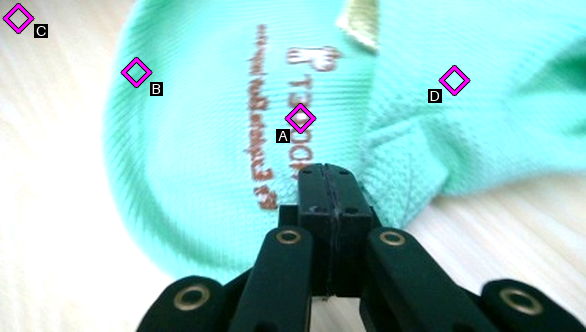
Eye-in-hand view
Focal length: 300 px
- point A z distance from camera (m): 0.103
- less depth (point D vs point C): point D
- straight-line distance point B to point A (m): 0.069
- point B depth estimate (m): 0.117
